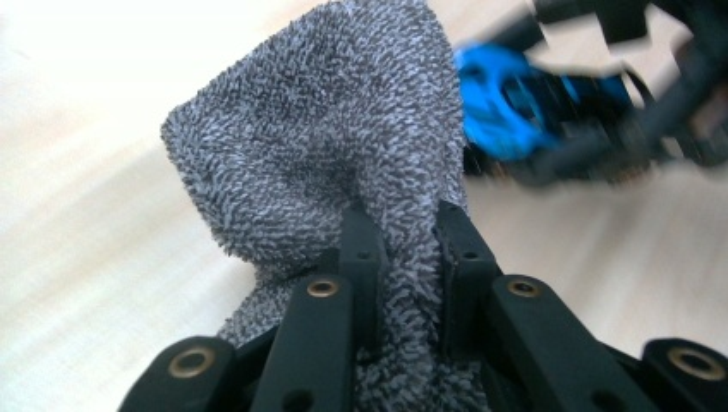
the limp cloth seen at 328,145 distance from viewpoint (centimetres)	9.5
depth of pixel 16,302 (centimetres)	16.6
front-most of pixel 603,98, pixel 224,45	pixel 603,98
